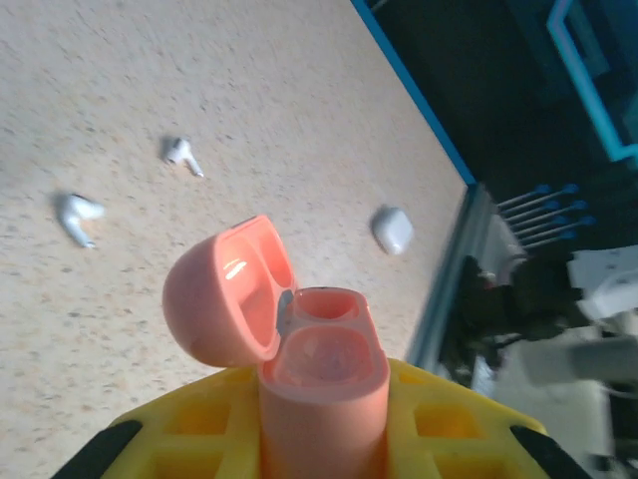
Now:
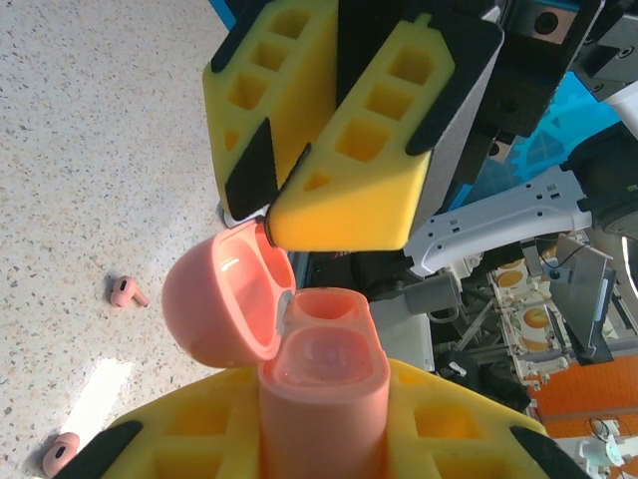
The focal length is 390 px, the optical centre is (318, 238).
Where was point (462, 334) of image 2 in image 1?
out of view
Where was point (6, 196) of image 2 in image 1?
[211, 185]
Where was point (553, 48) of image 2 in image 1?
moved
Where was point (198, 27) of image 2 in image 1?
[367, 65]
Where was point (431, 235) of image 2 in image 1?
[611, 267]
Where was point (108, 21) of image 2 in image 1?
[295, 61]
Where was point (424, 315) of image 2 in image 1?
[599, 384]
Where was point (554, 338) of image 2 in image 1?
out of view
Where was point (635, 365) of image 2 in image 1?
out of view
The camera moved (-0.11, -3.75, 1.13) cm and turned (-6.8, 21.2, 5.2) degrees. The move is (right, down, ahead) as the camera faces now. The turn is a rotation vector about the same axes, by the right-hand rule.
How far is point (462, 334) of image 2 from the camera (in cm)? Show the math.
Match in image 1: out of view, so can't triangulate
Depth by eye: about 356.5 cm
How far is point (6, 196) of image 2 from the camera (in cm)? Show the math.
Match in image 1: (211, 185)
Lens distortion: small
Without the rotation = (211, 185) rotated by (6.8, -21.2, -5.2) degrees = (15, 140)
Shift in y = 140 - 196 = -56 px
Pixels from centre = 140 - 238 = -98 px
Depth = (focal length * move down - pixels from centre * move ahead) / shift = (390 * (-3.75) - (-98) * 1.13) / (-56) = (-1462.5 - (-110.74)) / (-56) = -1351.76 / (-56) = 24.1 cm
